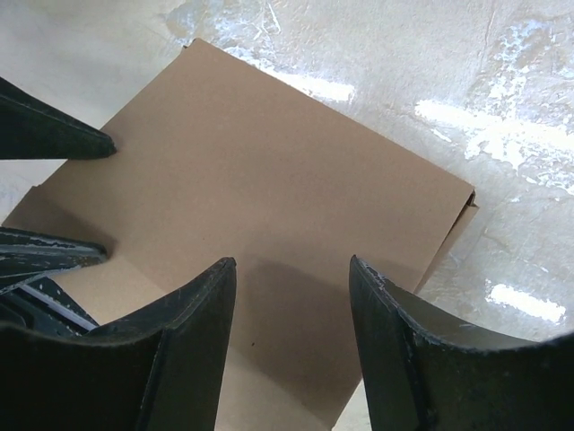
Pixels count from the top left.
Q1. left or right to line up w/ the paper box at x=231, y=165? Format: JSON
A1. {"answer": "left"}

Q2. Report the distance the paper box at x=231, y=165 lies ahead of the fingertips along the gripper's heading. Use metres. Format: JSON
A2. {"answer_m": 0.057}

